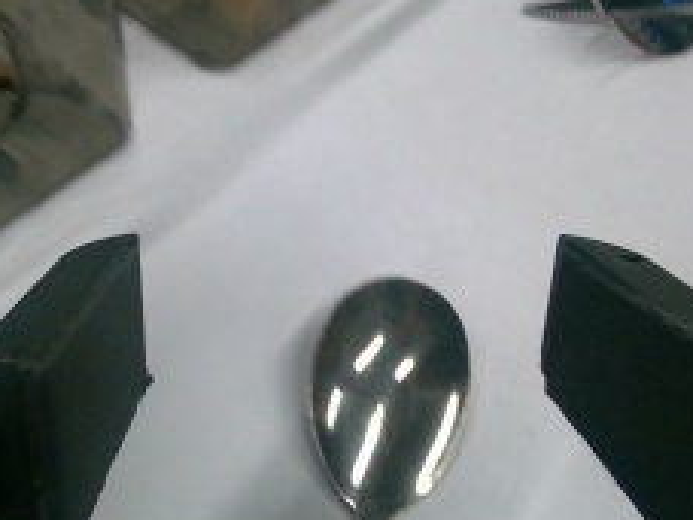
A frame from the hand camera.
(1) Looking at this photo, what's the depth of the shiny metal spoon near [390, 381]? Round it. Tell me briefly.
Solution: Depth: 6 inches.
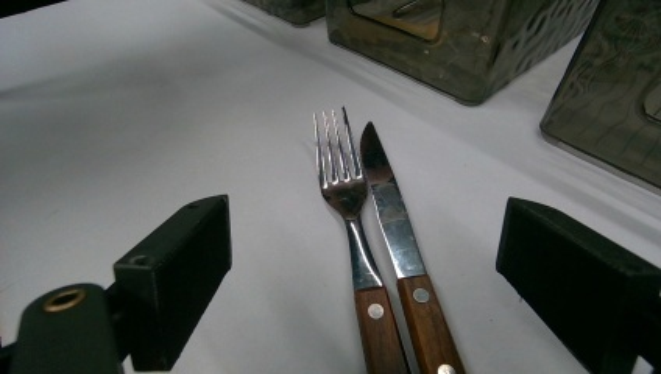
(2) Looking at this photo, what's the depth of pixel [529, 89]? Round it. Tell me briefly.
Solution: Depth: 9 inches.
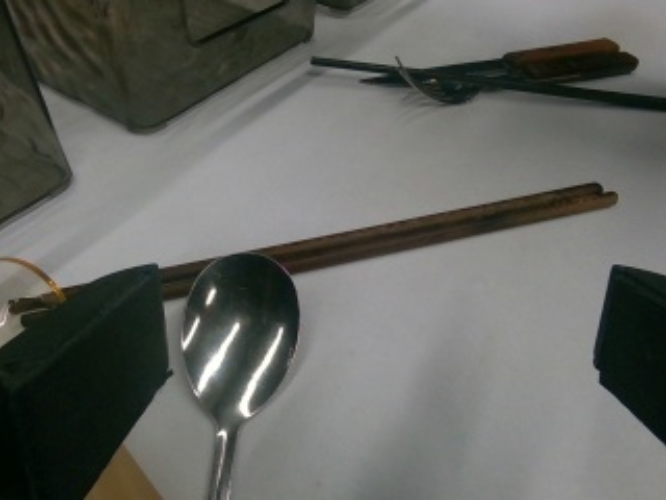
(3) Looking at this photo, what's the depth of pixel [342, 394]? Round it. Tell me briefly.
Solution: Depth: 6 inches.
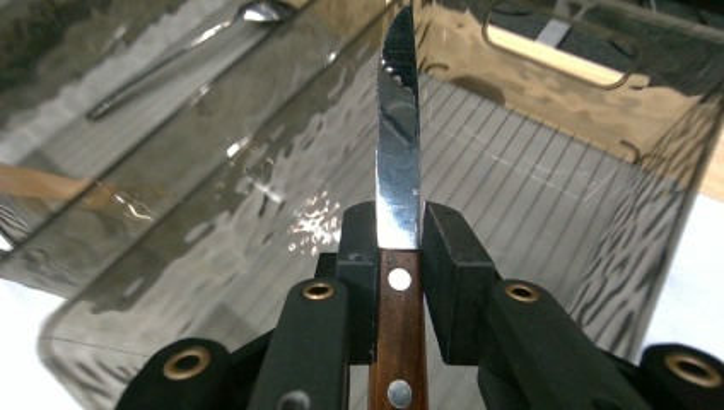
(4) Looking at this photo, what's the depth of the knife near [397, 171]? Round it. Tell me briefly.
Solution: Depth: 4 inches.
